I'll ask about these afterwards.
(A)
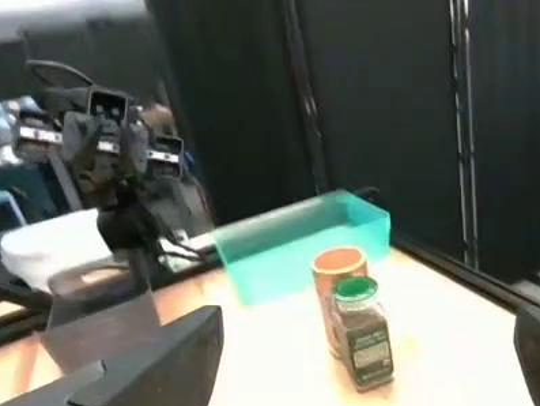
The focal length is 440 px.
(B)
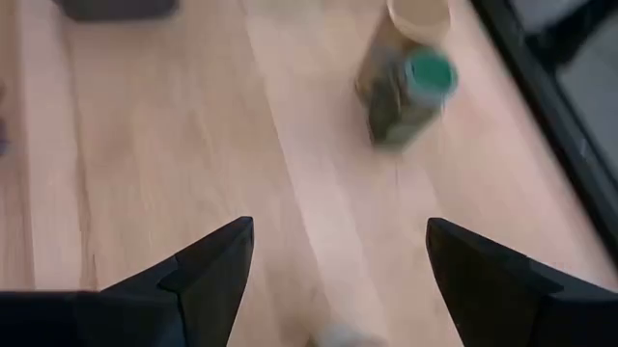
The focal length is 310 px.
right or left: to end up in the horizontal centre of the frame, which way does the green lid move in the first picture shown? left
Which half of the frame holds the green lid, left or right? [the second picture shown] right
